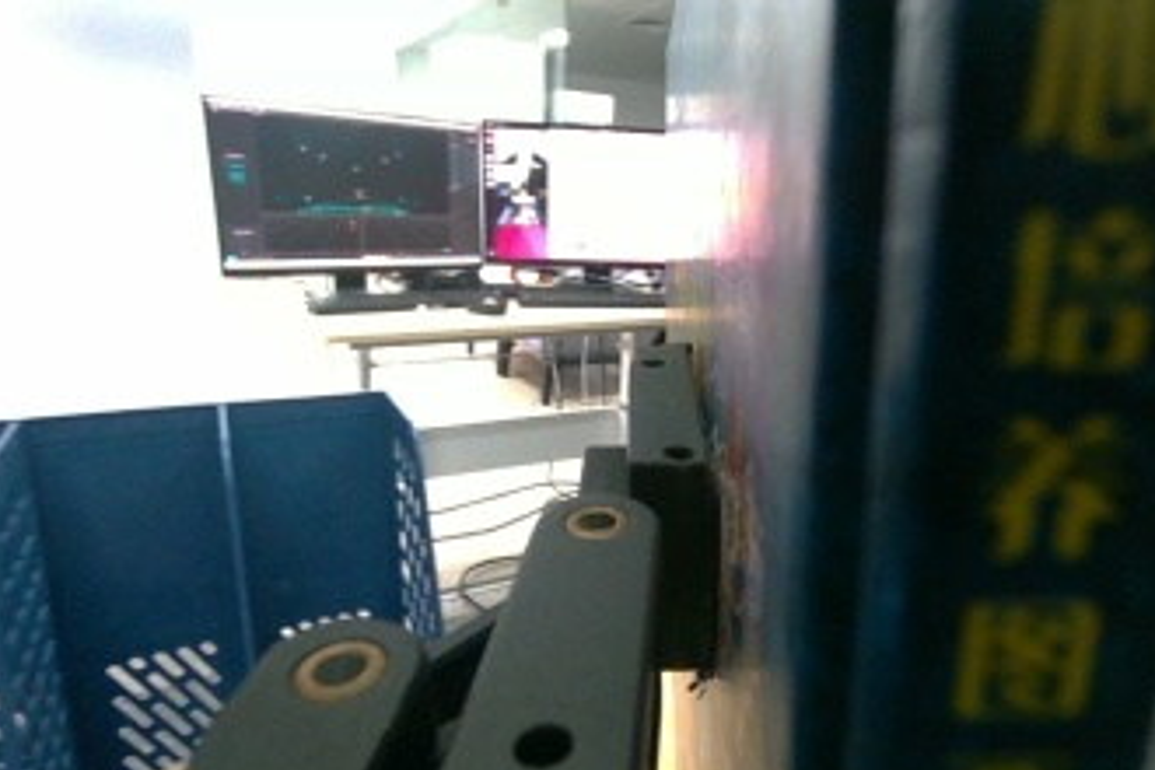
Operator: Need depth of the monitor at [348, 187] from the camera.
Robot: Roughly 1.73 metres.
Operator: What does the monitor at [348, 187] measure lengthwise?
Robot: Roughly 0.61 metres.
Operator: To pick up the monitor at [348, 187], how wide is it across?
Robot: Roughly 0.36 metres.
